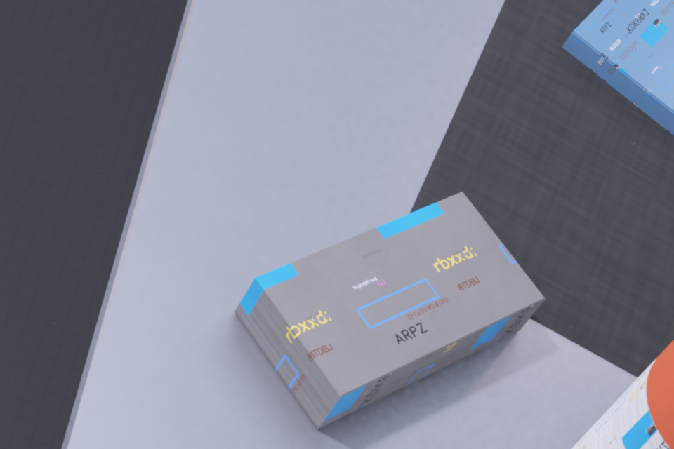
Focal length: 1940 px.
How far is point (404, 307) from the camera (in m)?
1.130
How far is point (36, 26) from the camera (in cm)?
228.1
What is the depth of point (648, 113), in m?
1.367
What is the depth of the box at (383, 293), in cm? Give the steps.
Actual size ≈ 9.2 cm
Edges: (356, 236), (424, 376)
Size in pixels = √((424 - 356)² + (376 - 236)²) = 156 px
Depth = focal length · actual size / size in pixels = 1940 · 9.2 / 156 = 114.4 cm
